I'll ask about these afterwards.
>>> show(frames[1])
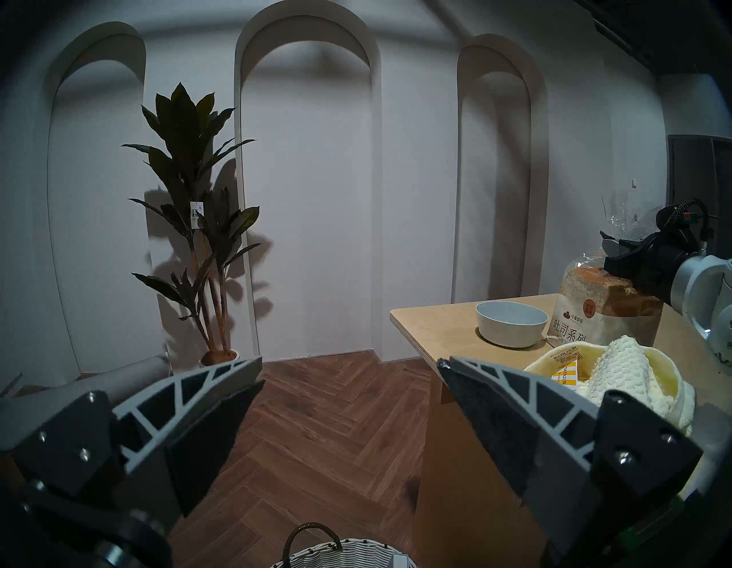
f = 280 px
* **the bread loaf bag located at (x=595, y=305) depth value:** 0.3 m
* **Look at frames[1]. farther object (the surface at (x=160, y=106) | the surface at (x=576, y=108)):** the surface at (x=576, y=108)
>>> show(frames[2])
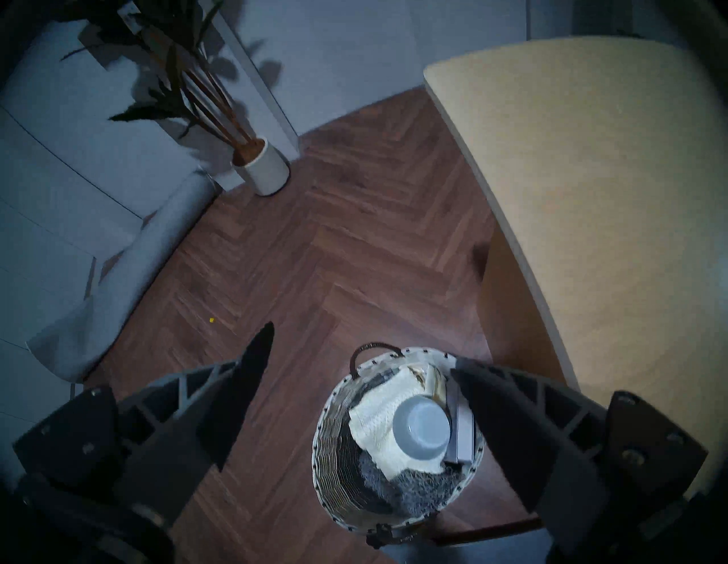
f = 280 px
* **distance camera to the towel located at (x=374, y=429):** 0.5 m
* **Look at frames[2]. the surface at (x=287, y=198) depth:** 1.4 m
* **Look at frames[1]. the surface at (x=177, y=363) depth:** 1.5 m
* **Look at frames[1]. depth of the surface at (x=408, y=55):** 1.5 m
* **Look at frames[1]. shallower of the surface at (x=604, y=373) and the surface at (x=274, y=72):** the surface at (x=604, y=373)
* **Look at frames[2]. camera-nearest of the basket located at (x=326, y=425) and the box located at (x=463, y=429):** the box
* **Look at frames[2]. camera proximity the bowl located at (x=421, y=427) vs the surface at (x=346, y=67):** the bowl located at (x=421, y=427)
